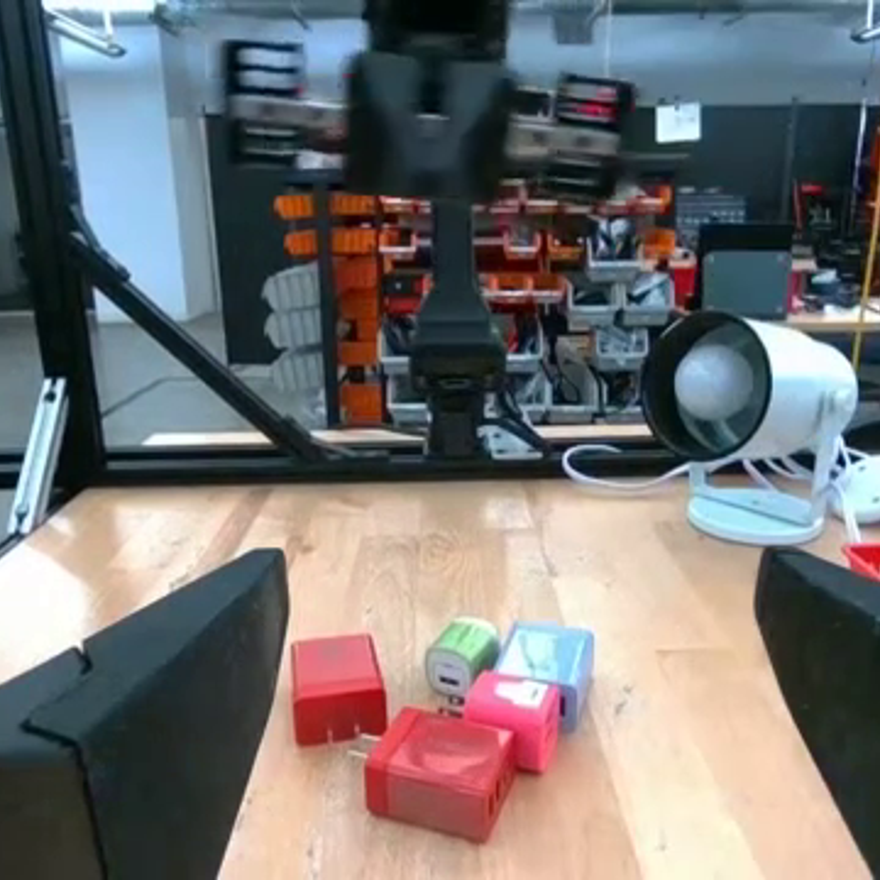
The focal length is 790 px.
If this photo were mirrored top-to-bottom, would the blue block seen at 546,656 appear on the right or left of the red plug block seen at 338,688? Answer: right
If a push sent the blue block seen at 546,656 sliding away from the red plug block seen at 338,688, which direction would it head from the camera's viewpoint, left or right? Answer: right
